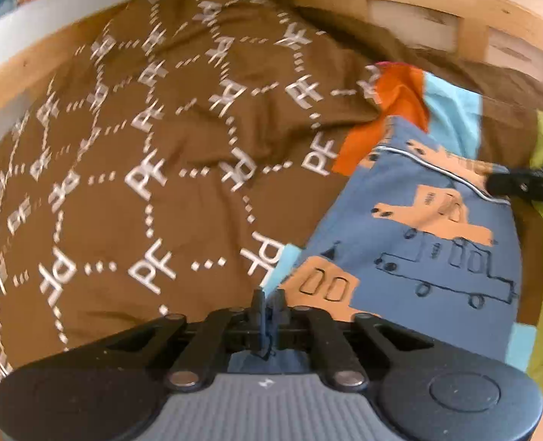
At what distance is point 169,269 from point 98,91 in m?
0.236

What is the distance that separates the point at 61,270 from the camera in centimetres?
14.9

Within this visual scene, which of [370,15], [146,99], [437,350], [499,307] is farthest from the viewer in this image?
[370,15]

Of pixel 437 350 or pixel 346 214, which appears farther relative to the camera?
pixel 346 214

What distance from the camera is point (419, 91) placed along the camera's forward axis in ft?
0.679

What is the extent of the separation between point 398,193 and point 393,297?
7.5 centimetres

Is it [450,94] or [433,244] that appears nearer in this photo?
[433,244]

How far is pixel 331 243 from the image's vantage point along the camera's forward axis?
0.183 m

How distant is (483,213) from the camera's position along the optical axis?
0.172 m

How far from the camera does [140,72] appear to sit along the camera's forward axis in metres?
0.253

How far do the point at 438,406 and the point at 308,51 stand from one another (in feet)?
0.891

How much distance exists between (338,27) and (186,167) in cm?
24.4

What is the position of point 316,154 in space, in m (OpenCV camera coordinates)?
(0.037, -0.054, 0.227)

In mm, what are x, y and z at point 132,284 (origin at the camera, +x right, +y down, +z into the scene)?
(-88, 40, 161)

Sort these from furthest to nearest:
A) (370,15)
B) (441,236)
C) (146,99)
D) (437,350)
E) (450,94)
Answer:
(370,15) > (146,99) > (450,94) > (441,236) > (437,350)

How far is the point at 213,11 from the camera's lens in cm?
23.6

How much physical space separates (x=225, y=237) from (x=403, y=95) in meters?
0.195

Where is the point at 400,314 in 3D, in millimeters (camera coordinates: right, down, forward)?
(77, 55, 149)

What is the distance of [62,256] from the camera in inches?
6.03

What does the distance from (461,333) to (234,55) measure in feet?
0.939

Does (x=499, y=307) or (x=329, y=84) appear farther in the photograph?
(x=329, y=84)

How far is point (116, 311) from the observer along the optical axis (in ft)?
0.497

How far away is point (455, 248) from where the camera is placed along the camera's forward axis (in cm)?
16.3
